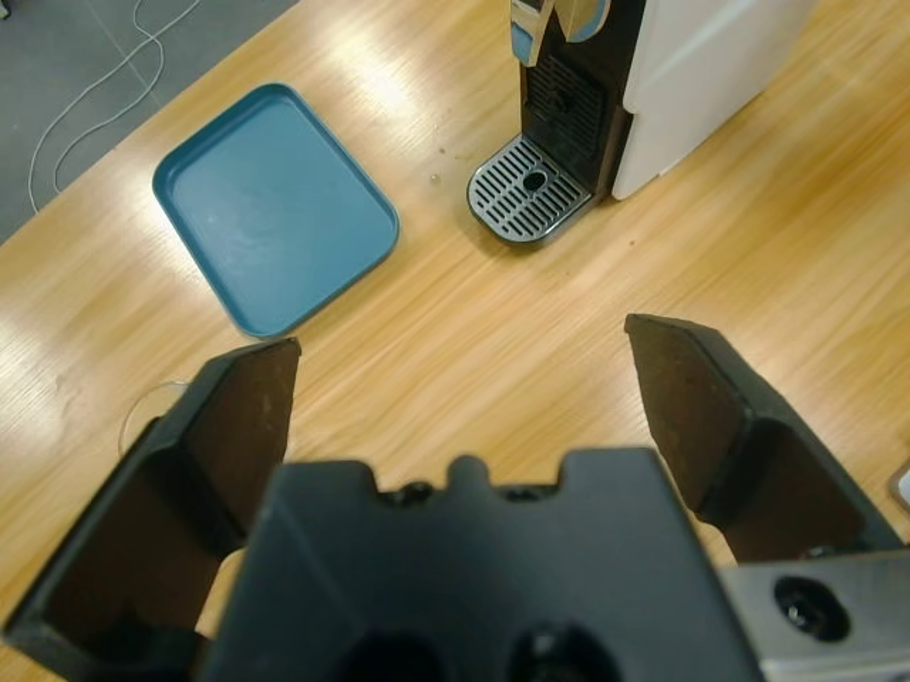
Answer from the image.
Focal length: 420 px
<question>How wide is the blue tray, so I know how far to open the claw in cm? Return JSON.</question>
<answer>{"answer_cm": 17.2}</answer>
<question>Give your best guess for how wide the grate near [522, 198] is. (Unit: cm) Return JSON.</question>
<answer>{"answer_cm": 8.2}</answer>
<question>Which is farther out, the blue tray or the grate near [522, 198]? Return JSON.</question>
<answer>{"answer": "blue tray"}</answer>
